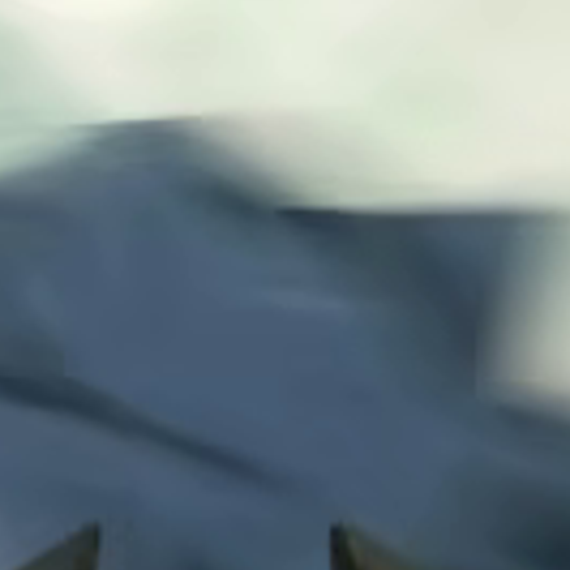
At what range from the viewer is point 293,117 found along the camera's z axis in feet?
1.079

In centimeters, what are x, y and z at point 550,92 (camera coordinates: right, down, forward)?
(7.8, -5.7, 30.4)

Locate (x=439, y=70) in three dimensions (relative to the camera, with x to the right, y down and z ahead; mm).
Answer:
(47, -66, 315)

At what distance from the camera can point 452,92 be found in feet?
1.031

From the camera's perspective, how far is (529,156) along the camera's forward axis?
30.9cm

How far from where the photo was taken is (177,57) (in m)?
0.342

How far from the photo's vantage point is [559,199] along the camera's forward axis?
303mm

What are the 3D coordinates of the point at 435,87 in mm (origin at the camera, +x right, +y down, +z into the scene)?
(46, -61, 316)

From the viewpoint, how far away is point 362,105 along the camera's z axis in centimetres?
32.4

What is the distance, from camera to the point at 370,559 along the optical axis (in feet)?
0.568

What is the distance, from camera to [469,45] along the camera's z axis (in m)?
0.311

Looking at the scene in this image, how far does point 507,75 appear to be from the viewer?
0.308 metres
